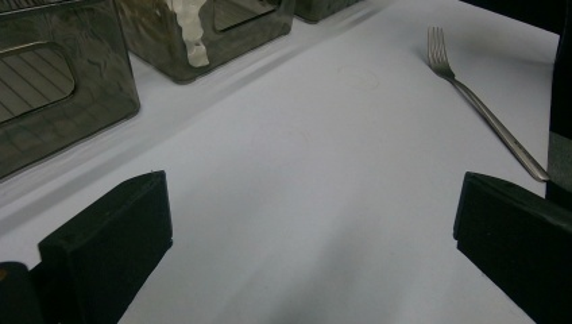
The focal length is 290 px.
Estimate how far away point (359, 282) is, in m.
0.153
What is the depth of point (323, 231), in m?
0.169
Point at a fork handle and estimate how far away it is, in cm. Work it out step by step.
Position in the image: (513, 145)
Edge pixels: (453, 80), (545, 181)
Span in the image = √((545 - 453)² + (181 - 80)²) = 137 px
Physical span ≈ 12.4 cm
Depth = focal length × physical span / span in the image = 290 × 12.4 / 137 = 26.2 cm
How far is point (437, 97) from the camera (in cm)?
27.8
